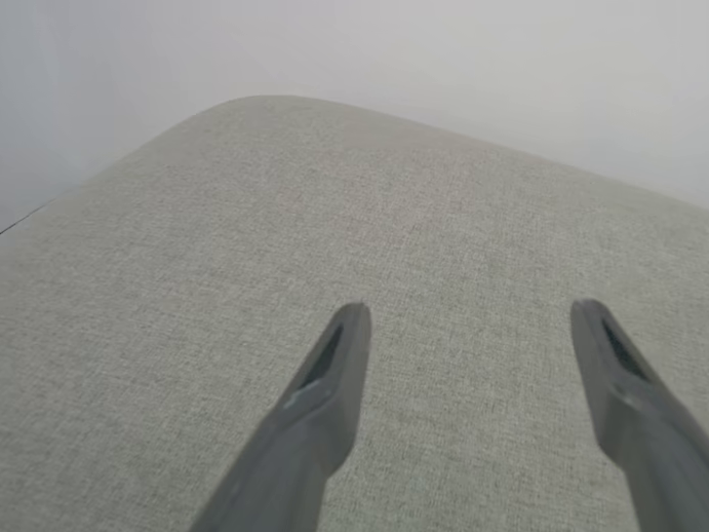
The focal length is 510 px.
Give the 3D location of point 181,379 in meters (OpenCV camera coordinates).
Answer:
(-0.068, 0.045, 0.222)

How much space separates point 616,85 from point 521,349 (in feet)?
1.34

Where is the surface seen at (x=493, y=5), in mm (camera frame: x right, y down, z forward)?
(139, -274, 493)

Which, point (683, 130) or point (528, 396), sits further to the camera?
point (683, 130)

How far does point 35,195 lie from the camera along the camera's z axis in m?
0.87

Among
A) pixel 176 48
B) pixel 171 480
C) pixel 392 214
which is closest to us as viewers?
pixel 171 480

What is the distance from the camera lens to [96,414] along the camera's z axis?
0.21 m

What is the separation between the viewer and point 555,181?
0.35m

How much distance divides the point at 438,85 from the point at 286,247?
0.37 meters

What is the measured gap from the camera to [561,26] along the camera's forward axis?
18.87 inches

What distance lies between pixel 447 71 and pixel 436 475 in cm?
47.5

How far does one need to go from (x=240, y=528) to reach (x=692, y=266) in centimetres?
30.9

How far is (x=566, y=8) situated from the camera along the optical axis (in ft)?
1.53

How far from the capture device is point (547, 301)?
25.5cm

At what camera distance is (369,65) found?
1.901ft

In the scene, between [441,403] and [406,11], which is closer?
[441,403]

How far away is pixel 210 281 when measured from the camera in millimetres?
262

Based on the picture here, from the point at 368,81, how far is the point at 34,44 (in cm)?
45.0

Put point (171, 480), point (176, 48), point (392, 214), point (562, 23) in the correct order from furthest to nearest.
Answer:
1. point (176, 48)
2. point (562, 23)
3. point (392, 214)
4. point (171, 480)

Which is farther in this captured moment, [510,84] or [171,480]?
[510,84]

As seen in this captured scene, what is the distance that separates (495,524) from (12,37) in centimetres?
83.3

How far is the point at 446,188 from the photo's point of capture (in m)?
0.34

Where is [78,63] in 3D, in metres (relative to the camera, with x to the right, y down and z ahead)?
(-0.356, -0.266, 0.719)
